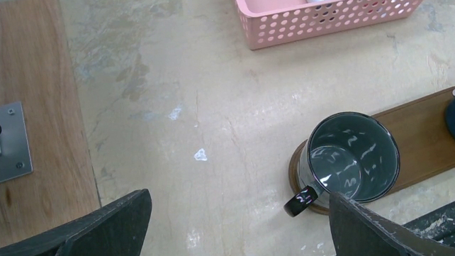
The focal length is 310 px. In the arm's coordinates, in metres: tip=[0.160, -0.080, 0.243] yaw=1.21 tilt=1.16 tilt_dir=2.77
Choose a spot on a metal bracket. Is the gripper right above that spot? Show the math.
Metal bracket: at (3, 168)
Where the gripper would land: (241, 228)
Gap right in the picture: about -0.291 m
Gap up in the picture: about 0.066 m
Picture right, in the arm's axes = (cos(yaw), sin(yaw)) = (cos(1.21), sin(1.21)) = (0.353, 0.936)
Picture up, in the arm's axes = (-sin(yaw), cos(yaw)) = (-0.936, 0.353)
Move = gap right * picture right + gap up * picture up = -0.291 * (0.353, 0.936) + 0.066 * (-0.936, 0.353) = (-0.164, -0.249) m
New position = tip + move = (0.160, -0.080) + (-0.164, -0.249) = (-0.004, -0.329) m
Length of the move = sqrt((-0.164)^2 + (-0.249)^2) = 0.298 m
Lined up (within 0.02 m)? 0.298 >= 0.02, so no
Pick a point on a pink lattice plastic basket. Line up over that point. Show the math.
Pink lattice plastic basket: at (280, 19)
Where the gripper would land: (241, 228)
Gap right in the picture: about 0.045 m
Gap up in the picture: about 0.255 m
Picture right, in the arm's axes = (cos(yaw), sin(yaw)) = (cos(1.21), sin(1.21)) = (0.353, 0.936)
Picture up, in the arm's axes = (-sin(yaw), cos(yaw)) = (-0.936, 0.353)
Move = gap right * picture right + gap up * picture up = 0.045 * (0.353, 0.936) + 0.255 * (-0.936, 0.353) = (-0.223, 0.132) m
New position = tip + move = (0.160, -0.080) + (-0.223, 0.132) = (-0.063, 0.052) m
Length of the move = sqrt((-0.223)^2 + 0.132^2) = 0.259 m
Lined up already (within 0.02 m)? 0.259 >= 0.02, so no
